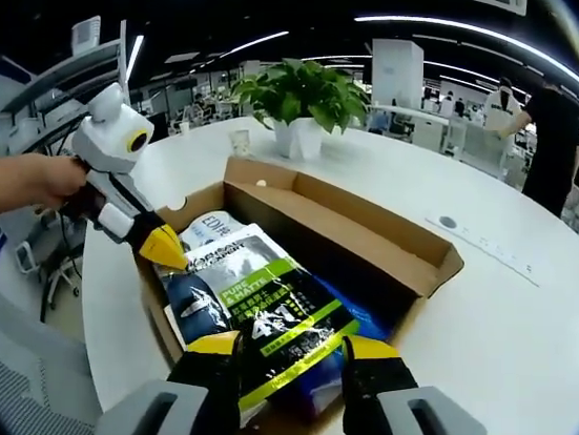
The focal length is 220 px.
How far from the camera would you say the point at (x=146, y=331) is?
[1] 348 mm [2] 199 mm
2
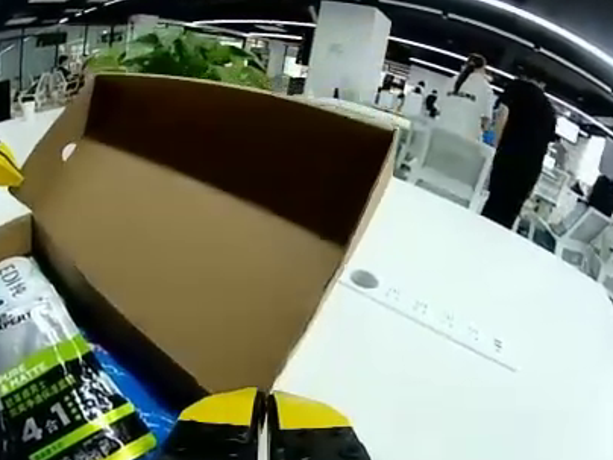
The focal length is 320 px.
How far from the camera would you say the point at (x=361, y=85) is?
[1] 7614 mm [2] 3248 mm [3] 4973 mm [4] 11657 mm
3
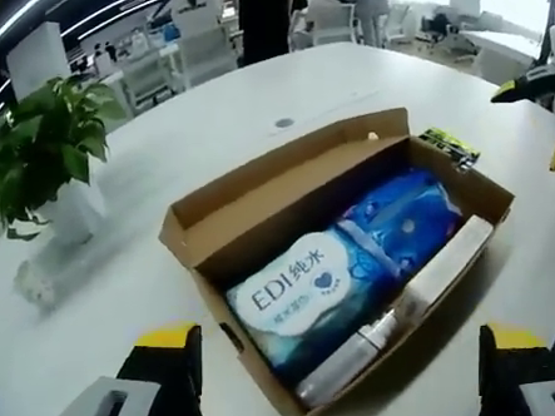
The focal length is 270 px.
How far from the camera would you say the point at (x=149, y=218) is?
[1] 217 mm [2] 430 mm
2
